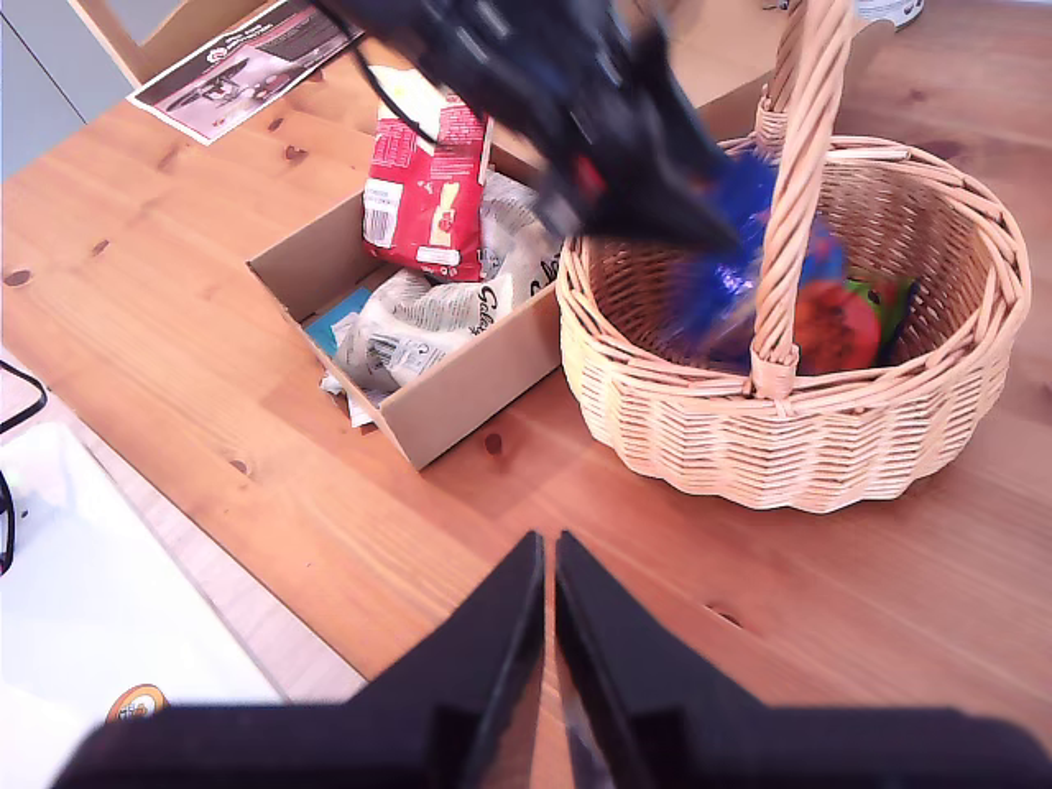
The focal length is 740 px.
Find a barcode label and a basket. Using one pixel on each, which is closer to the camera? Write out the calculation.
Barcode label: pixel (382, 198), depth ≈ 52.9 cm
Basket: pixel (773, 436), depth ≈ 32.9 cm
Compare the depths: 32.9 < 52.9
Closer: basket
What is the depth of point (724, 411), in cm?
32.4
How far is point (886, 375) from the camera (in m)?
0.306
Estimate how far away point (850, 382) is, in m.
0.308
